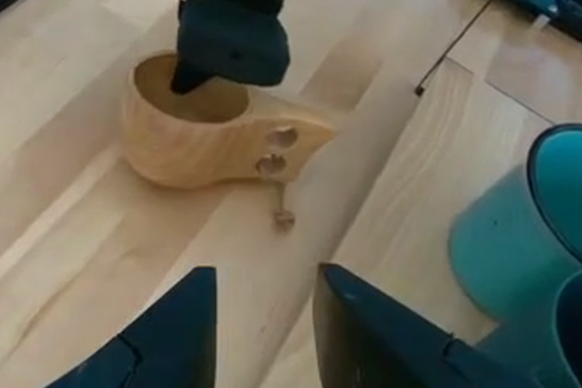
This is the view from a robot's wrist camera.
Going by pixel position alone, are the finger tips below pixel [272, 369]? No.
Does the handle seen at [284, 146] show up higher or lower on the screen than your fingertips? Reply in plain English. The handle seen at [284, 146] is higher in the picture.
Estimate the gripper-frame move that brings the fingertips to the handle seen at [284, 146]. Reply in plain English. Move the gripper 40 mm right, 54 mm down and 313 mm forward.
